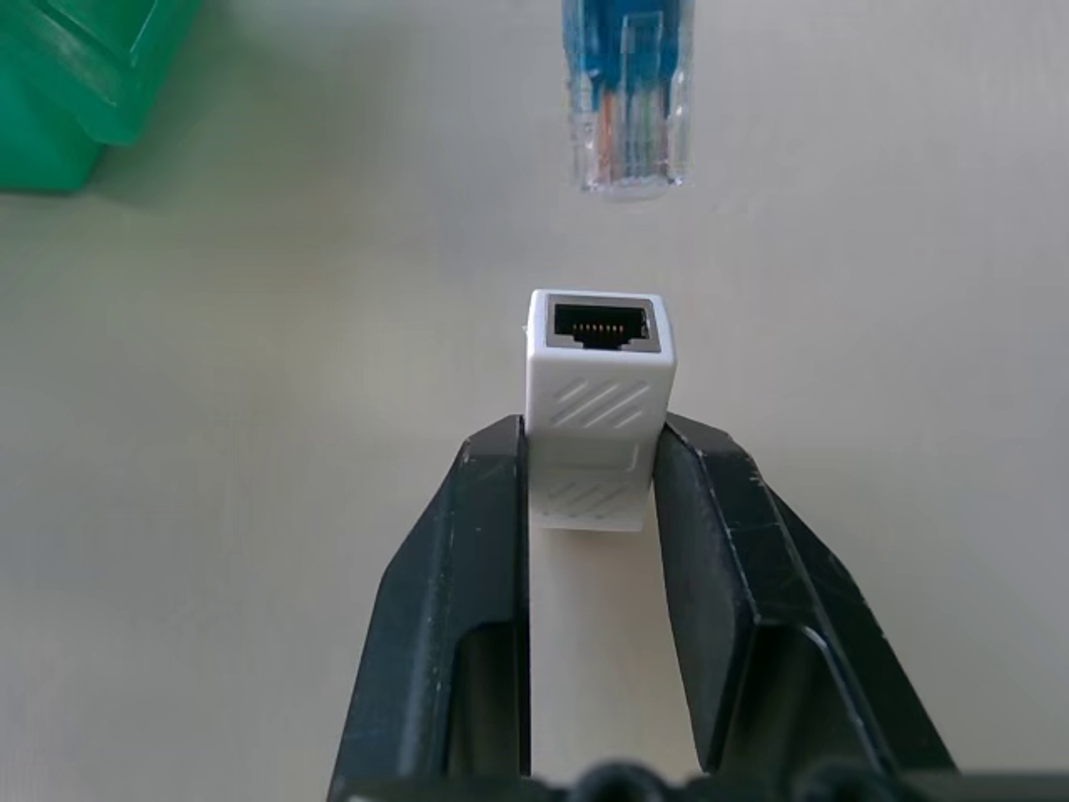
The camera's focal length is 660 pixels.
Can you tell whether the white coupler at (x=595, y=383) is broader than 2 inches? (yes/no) No.
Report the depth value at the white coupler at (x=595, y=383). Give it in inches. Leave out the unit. 3.4
